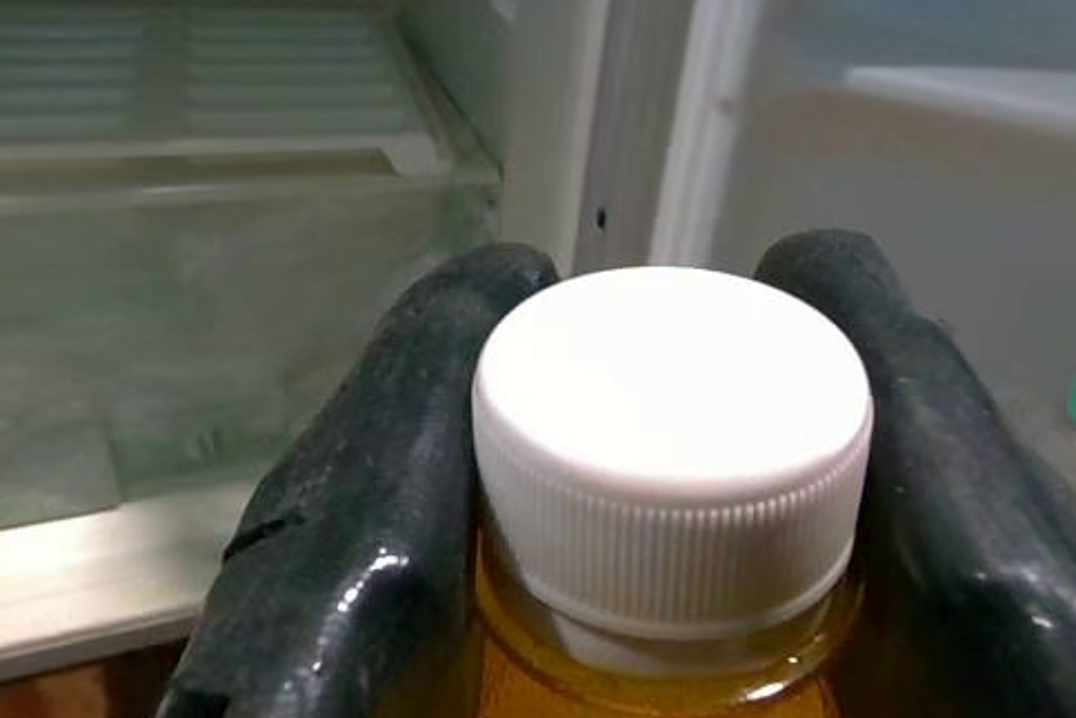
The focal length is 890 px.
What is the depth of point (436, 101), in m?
0.566
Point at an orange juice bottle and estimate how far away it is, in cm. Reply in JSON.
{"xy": [670, 414], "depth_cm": 6.2}
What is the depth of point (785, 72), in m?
0.279
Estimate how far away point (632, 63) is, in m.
0.394
